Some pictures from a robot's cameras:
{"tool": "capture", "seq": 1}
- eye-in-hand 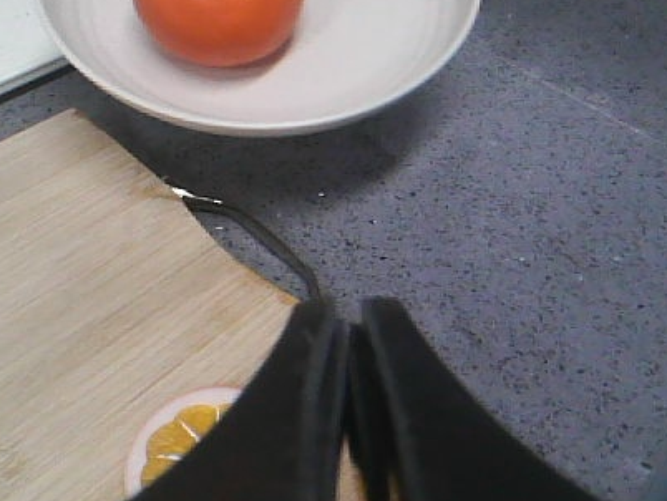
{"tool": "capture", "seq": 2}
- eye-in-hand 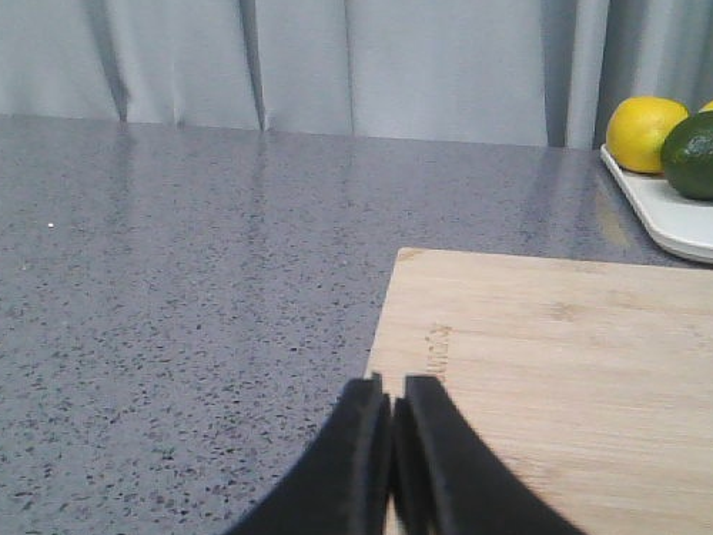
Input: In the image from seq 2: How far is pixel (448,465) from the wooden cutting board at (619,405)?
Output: 181 millimeters
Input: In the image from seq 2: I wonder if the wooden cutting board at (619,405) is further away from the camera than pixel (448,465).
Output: yep
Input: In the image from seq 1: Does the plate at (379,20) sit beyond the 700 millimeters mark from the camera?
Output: nope
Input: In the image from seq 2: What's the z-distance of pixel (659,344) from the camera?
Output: 286 millimeters
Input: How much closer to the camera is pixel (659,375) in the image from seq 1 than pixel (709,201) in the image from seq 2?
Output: 177 millimeters
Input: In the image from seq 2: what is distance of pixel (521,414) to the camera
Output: 242 millimeters
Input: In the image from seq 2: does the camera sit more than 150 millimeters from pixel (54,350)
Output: yep
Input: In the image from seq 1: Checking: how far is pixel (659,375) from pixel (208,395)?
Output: 177 millimeters
